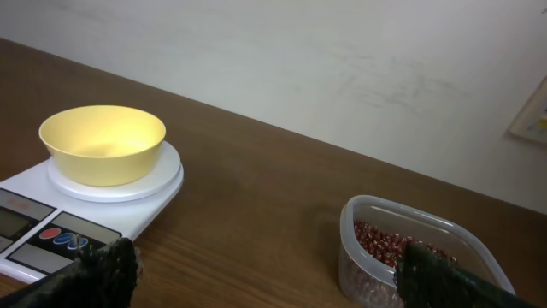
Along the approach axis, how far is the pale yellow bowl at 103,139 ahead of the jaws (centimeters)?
25.2
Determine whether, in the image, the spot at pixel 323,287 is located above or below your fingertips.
below
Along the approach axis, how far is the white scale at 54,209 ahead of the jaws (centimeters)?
15.1
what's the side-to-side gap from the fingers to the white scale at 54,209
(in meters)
0.215 to the left
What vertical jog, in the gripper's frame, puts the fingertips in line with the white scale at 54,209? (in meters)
0.091 down
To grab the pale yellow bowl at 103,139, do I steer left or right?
left
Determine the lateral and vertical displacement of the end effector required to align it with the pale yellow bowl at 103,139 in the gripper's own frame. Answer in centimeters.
21.4 to the left and 5.8 down
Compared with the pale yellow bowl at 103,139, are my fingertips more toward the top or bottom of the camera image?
bottom
